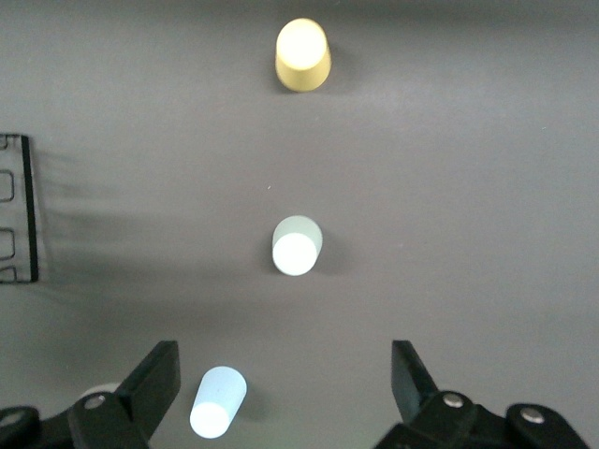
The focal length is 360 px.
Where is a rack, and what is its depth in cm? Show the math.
Pixel: (29, 210)
Edges: (19, 134), (19, 282)
Apparent size = 282 - 134 = 148 px
True size ~ 23.4 cm
Depth = focal length * true size / apparent size = 360 * 23.4 / 148 = 56.9 cm
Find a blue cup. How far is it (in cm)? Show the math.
Pixel: (218, 402)
Edges: (197, 393), (236, 412)
Apparent size = sqrt((236 - 197)**2 + (412 - 393)**2) = 43 px
True size ~ 6.4 cm
Depth = focal length * true size / apparent size = 360 * 6.4 / 43 = 53.6 cm
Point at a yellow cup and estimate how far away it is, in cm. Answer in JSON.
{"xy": [303, 55], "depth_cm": 42.4}
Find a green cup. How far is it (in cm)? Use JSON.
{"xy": [297, 246], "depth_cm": 46.4}
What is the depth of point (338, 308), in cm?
56.9
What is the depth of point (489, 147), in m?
0.519
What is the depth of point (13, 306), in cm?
58.3
